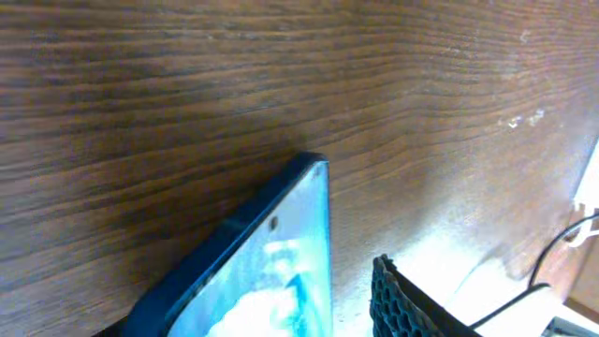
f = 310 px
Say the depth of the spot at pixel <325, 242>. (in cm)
Roughly 10.4 cm
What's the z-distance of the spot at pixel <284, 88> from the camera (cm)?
Roughly 9.3 cm
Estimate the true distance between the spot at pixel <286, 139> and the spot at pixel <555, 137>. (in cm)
Roughly 28.6 cm
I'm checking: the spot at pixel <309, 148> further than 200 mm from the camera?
No
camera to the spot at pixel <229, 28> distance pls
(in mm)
Roughly 78 mm
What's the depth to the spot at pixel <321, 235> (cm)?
Roughly 10.1 cm
